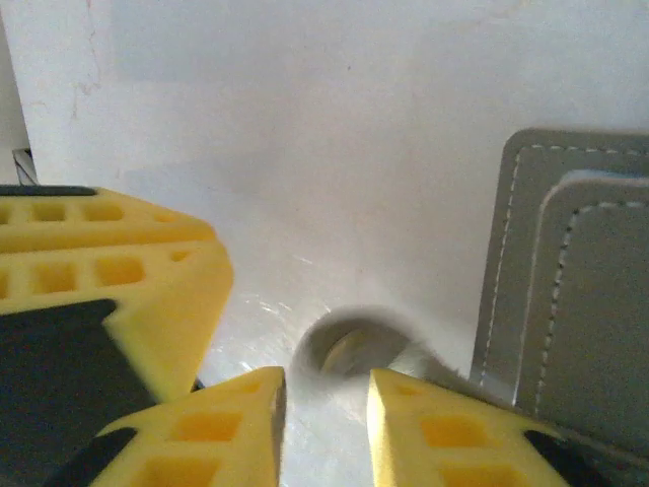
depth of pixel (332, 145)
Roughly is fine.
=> approx. 12 centimetres
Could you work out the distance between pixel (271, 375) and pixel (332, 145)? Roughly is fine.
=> approx. 7 centimetres
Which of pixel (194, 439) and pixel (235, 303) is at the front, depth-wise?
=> pixel (194, 439)
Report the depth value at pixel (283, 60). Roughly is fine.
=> approx. 13 centimetres
